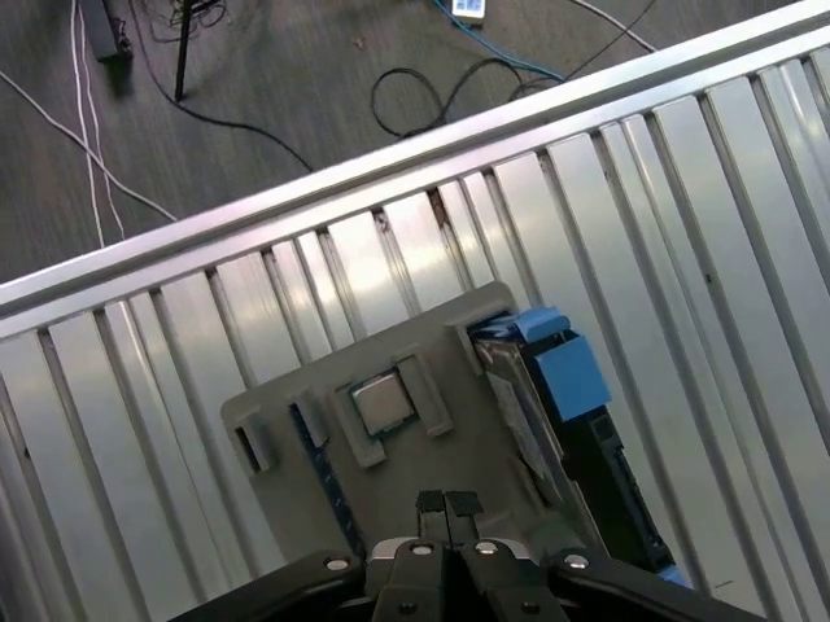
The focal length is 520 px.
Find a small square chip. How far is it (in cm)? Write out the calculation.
Pixel: (384, 403)
Edges: (372, 380), (394, 426)
Size in the image = √((394 − 372)² + (426 − 380)²) = 51 px
True size ≈ 3.3 cm
Depth = focal length × true size ÷ size in the image = 520 × 3.3 ÷ 51 = 33.6 cm
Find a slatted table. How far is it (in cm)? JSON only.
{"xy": [726, 232], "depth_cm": 35.4}
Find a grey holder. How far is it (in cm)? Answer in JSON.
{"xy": [415, 344], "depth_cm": 33.5}
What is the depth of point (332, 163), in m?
1.204
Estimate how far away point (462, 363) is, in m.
0.336
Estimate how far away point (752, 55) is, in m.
0.355
